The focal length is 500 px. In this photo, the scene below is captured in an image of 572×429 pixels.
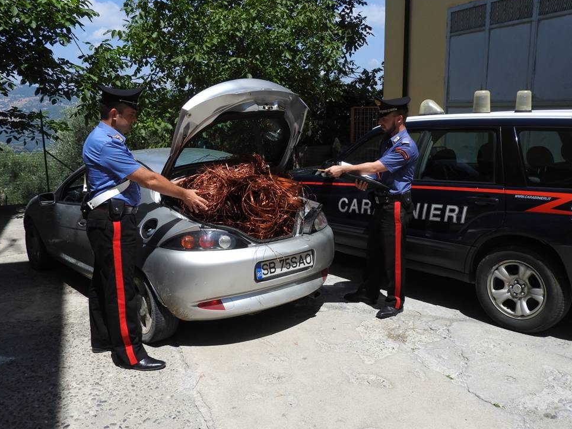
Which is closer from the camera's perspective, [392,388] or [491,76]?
[392,388]

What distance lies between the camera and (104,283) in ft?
11.1

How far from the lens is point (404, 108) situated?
4182mm

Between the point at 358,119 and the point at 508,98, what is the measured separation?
603cm

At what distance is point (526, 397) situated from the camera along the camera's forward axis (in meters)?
3.04

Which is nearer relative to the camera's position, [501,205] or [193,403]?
[193,403]

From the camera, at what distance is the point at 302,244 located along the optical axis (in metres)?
3.84

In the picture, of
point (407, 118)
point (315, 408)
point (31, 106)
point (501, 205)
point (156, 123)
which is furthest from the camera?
point (31, 106)

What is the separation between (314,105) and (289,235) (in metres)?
6.99

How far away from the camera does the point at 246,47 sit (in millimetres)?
8565

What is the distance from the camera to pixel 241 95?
12.2 feet

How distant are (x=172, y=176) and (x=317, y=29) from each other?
593 centimetres

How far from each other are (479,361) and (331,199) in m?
2.33

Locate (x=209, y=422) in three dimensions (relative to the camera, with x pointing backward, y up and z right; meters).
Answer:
(-2.80, -1.16, -0.43)

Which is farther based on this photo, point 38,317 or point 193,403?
point 38,317

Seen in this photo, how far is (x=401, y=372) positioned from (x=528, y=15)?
7.13 metres

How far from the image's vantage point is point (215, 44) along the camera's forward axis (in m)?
8.19

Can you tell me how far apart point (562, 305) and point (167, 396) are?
9.35 feet

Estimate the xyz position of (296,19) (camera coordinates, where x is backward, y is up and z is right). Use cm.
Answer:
(-859, 338, 19)

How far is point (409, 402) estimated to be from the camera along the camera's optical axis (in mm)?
2984

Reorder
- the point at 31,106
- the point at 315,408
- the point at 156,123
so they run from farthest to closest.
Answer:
the point at 31,106 → the point at 156,123 → the point at 315,408

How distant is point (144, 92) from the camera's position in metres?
8.83

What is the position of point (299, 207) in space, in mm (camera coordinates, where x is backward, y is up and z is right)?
(-3978, 52, 111)
